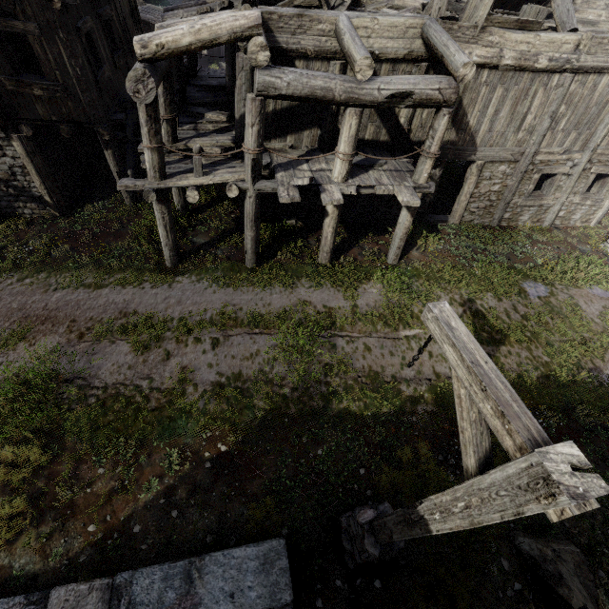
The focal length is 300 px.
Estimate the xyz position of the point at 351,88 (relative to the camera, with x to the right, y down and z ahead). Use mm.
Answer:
(1022, -4696, 6605)

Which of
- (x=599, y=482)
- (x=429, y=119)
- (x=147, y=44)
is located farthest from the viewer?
(x=429, y=119)

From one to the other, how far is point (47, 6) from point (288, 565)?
41.6 ft

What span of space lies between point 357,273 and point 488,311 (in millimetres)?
4018

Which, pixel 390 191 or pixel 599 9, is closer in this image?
pixel 390 191

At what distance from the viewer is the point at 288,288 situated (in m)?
8.73

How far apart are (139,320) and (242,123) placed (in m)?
6.08

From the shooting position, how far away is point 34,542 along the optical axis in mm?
4977

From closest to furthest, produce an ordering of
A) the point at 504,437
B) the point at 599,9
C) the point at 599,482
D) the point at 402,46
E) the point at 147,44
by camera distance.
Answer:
the point at 599,482, the point at 504,437, the point at 147,44, the point at 402,46, the point at 599,9

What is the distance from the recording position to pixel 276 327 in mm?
7918

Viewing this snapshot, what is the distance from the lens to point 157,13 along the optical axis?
25.3 meters

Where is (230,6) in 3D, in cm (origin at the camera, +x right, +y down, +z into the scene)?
(-196, -791, 808)

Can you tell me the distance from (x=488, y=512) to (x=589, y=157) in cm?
1423

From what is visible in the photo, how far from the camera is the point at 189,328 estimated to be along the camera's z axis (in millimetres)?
7668

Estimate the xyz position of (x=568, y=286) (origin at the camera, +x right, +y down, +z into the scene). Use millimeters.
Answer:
(8807, -587, 10156)

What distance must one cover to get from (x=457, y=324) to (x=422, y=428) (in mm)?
5043

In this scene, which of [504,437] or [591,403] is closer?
[504,437]

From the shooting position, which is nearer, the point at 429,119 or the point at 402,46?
the point at 402,46

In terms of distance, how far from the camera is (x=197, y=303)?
26.8 feet

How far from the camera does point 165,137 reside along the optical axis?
8.97 meters

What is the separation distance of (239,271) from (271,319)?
2100 millimetres

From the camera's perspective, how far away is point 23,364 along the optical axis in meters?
6.74

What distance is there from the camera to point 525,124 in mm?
9906
